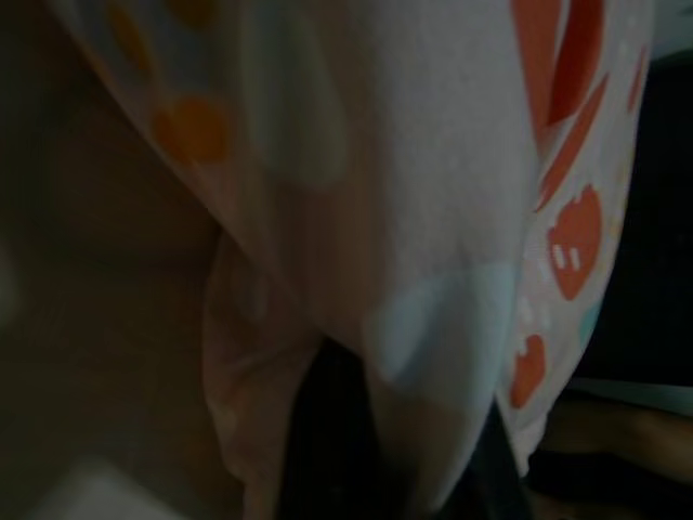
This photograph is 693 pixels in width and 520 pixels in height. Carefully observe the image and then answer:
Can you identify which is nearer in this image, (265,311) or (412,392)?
(412,392)

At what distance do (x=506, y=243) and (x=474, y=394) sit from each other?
2.0 centimetres

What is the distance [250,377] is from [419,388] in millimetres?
50

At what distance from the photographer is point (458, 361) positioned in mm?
57

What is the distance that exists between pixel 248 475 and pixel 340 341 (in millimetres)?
50

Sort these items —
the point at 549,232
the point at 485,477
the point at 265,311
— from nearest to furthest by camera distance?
the point at 485,477, the point at 265,311, the point at 549,232

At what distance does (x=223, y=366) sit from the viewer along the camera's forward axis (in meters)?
0.10

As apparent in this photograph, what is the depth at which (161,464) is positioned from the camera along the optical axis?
0.11m

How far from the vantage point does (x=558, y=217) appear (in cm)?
12.6

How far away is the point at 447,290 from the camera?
2.26 inches

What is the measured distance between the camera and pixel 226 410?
101mm

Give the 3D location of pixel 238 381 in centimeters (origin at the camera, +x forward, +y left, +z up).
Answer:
(9.9, 2.5, -2.7)

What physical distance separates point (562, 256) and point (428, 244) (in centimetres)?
9.2

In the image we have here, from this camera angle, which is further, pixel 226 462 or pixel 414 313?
pixel 226 462

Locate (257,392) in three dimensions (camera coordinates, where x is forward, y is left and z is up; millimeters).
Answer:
(96, 20, -29)

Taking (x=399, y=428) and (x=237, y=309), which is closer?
(x=399, y=428)

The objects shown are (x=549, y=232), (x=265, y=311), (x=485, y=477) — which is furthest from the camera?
(x=549, y=232)

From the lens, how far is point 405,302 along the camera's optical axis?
58mm

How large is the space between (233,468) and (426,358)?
66 millimetres

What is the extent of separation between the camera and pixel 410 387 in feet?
0.19

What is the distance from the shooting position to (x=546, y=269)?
0.13 meters

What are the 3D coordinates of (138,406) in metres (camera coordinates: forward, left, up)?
(0.101, 0.048, -0.034)
